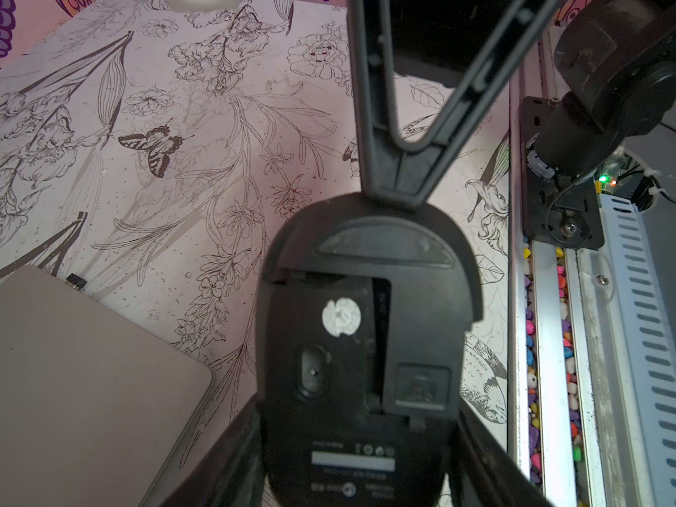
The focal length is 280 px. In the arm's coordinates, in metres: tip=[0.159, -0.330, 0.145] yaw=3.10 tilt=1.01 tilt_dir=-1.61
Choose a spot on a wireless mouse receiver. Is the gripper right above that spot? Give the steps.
Wireless mouse receiver: at (76, 282)
Going straight down, the gripper lands at: (358, 409)
Gap right in the picture ≈ -0.246 m
Gap up in the picture ≈ 0.099 m
Picture right, in the arm's axes = (cos(yaw), sin(yaw)) = (cos(3.10), sin(3.10)) = (-0.999, 0.042)
Picture up, in the arm's axes = (-sin(yaw), cos(yaw)) = (-0.042, -0.999)
Move = gap right × picture right + gap up × picture up = -0.246 × (-0.999, 0.042) + 0.099 × (-0.042, -0.999) = (0.242, -0.109) m
Goal = tip + move = (0.159, -0.330) + (0.242, -0.109) = (0.401, -0.439) m
Distance to move = √(0.242² + (-0.109)²) = 0.265 m
Lined up (within 0.02 m)? 0.265 ≥ 0.02, so no
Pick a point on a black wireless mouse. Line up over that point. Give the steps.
Black wireless mouse: at (361, 334)
Going straight down, the gripper lands at: (358, 409)
Gap right in the picture ≈ 0.000 m
Gap up in the picture ≈ 0.014 m
Picture right, in the arm's axes = (cos(yaw), sin(yaw)) = (cos(3.10), sin(3.10)) = (-0.999, 0.042)
Picture up, in the arm's axes = (-sin(yaw), cos(yaw)) = (-0.042, -0.999)
Move = gap right × picture right + gap up × picture up = 0.000 × (-0.999, 0.042) + 0.014 × (-0.042, -0.999) = (-0.001, -0.014) m
Goal = tip + move = (0.159, -0.330) + (-0.001, -0.014) = (0.158, -0.344) m
Distance to move = √((-0.001)² + (-0.014)²) = 0.014 m
Already lined up (within 0.02 m)? 0.014 < 0.02, so yes
